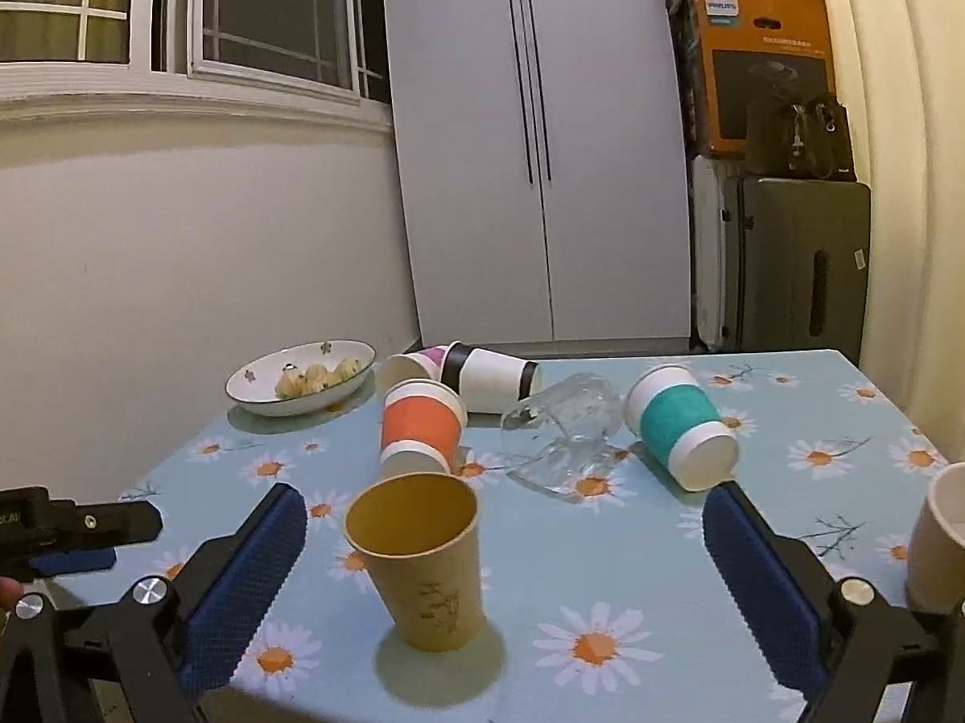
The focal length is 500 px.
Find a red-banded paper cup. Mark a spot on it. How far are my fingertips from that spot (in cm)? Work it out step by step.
Where the fingertips would meet: pixel (505, 490), depth ≈ 12.9 cm
Red-banded paper cup: pixel (424, 416), depth ≈ 39.5 cm
Forward = object depth - fingertip depth = 39.5 - 12.9 = 26.6 cm
Right of the fingertips ≈ -6.3 cm
Down from the fingertips ≈ 1.4 cm
Straight-line distance = sqrt(forward^2 + right^2 + down^2) = sqrt(26.6^2 + (-6.3)^2 + 1.4^2) = 27.4 cm
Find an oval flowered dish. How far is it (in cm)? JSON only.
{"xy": [249, 387], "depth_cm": 60.7}
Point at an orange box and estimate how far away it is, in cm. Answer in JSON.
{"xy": [741, 34], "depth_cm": 106.5}
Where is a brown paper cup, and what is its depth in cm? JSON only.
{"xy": [410, 528], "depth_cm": 26.1}
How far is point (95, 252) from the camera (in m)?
0.57
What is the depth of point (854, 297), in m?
1.05
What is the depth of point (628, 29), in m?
1.37
